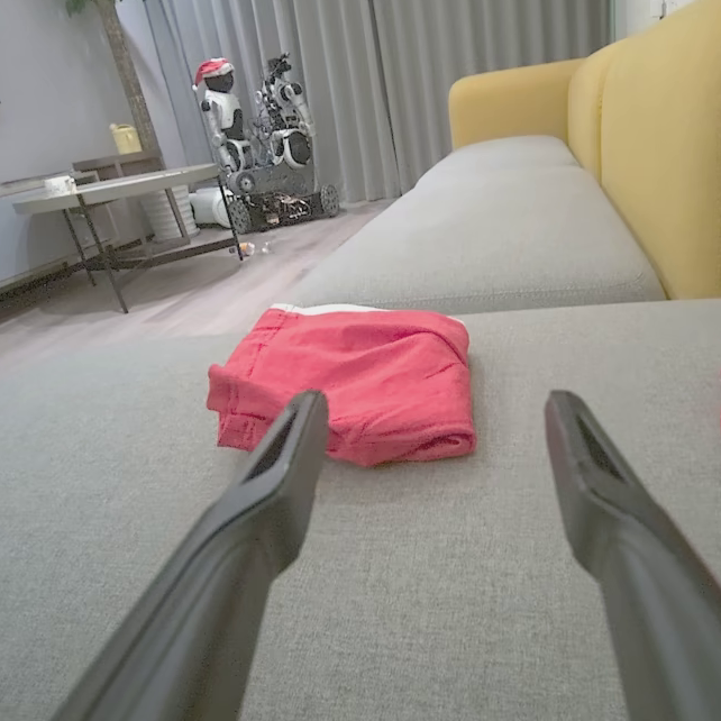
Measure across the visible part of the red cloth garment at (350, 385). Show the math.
Real size ≈ 15.6 cm
Endpoints: (210, 385), (469, 385)
Size in pixels = 469 - 210 = 259 px
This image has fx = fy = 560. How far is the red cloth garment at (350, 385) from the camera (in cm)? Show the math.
Distance = focal length · real size / size in pixels = 560 · 15.6 / 259 = 33.7 cm
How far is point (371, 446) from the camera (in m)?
0.31
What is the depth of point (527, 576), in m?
0.25
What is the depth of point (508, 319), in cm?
51.7
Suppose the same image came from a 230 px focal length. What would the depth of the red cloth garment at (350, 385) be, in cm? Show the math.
Distance = focal length · real size / size in pixels = 230 · 15.6 / 259 = 13.9 cm
